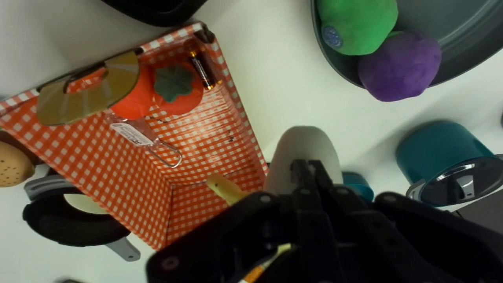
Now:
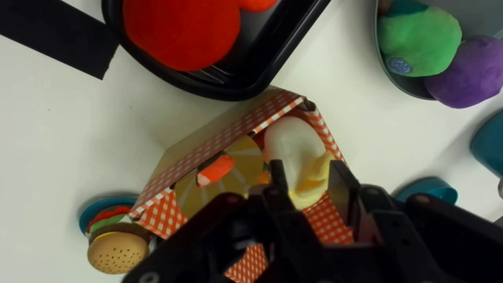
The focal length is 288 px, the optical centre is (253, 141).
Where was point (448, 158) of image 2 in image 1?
[372, 159]
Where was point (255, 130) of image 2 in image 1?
[143, 48]
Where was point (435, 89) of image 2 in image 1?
[365, 75]
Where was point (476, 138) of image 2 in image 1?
[402, 146]
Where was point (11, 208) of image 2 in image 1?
out of view
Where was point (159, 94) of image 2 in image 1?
out of view
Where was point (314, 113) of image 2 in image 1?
[212, 46]
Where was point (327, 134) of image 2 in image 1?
[227, 77]
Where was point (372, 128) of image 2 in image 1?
[302, 105]
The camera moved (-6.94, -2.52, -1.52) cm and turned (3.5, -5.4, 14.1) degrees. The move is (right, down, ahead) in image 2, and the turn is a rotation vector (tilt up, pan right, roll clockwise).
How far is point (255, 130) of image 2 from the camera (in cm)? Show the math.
Match in image 1: (143, 48)
Lens distortion: small
With the camera's turn undone = (143, 48) rotated by (-3.5, 5.4, -14.1) degrees = (158, 94)
Disparity in x = 158 - 255 = -97 px
Pixels from centre = 158 - 253 = -95 px
Depth = (focal length * move right - pixels from centre * move ahead) / disparity = (288 * (-6.94) - (-95) * (-1.52)) / (-97) = (-1998.72 - 144.4) / (-97) = -2143.12 / (-97) = 22.1 cm
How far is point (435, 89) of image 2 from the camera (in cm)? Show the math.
Match in image 1: (365, 75)
Lens distortion: small
With the camera's turn undone = (365, 75) rotated by (-3.5, 5.4, -14.1) degrees = (377, 62)
Disparity in x = 377 - 435 = -58 px
Pixels from centre = 377 - 253 = 124 px
Depth = (focal length * move right - pixels from centre * move ahead) / disparity = (288 * (-6.94) - 124 * (-1.52)) / (-58) = (-1998.72 - (-188.48)) / (-58) = -1810.24 / (-58) = 31.2 cm
